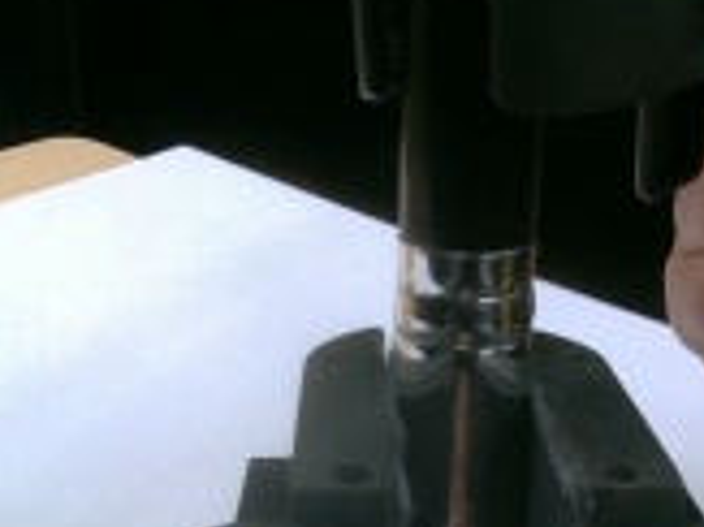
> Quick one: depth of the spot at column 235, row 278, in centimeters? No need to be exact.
47
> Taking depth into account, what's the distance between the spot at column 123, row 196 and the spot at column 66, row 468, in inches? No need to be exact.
10
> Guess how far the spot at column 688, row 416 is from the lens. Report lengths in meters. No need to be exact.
0.42
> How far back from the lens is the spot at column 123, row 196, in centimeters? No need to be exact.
54
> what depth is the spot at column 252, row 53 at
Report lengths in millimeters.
1273
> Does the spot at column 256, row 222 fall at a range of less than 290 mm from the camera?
nope
